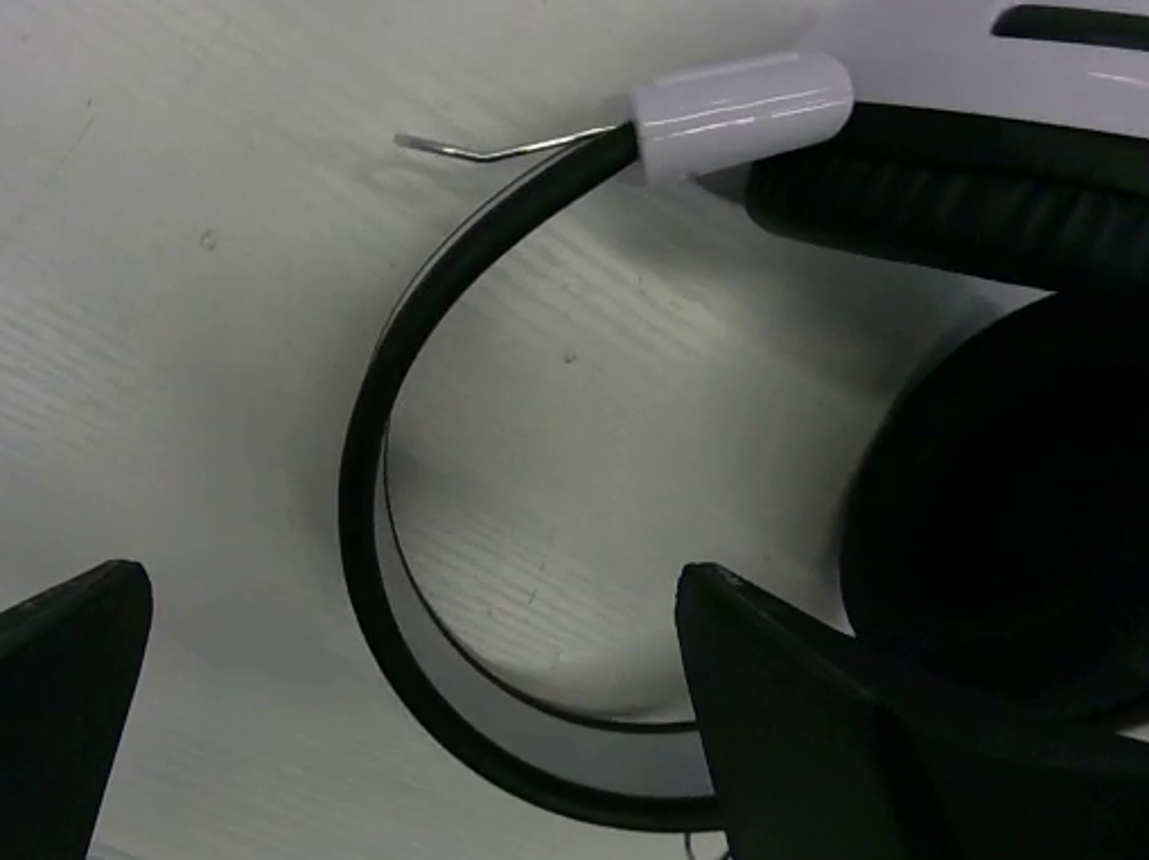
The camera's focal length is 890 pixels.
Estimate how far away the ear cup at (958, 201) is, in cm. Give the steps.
Actual size ≈ 2.4 cm
Endpoints: (948, 270), (971, 116)
Size in the image = √((971 - 948)² + (270 - 116)²) = 156 px
Distance = focal length × actual size / size in the image = 890 × 2.4 / 156 = 13.7 cm
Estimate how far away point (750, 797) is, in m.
0.116
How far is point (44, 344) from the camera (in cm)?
19.6
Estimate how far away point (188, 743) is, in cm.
22.4
